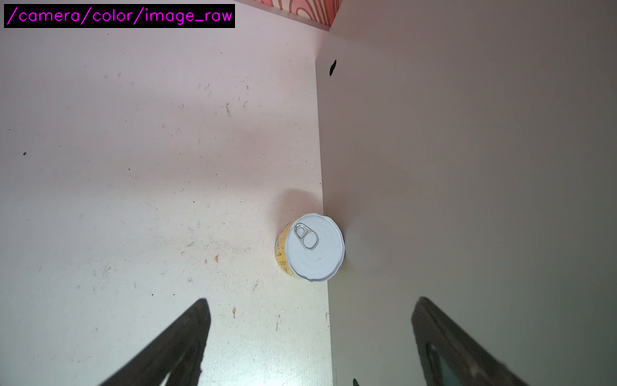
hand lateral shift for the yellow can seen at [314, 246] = right: 0.7 cm
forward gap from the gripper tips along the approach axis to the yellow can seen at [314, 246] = 13.8 cm
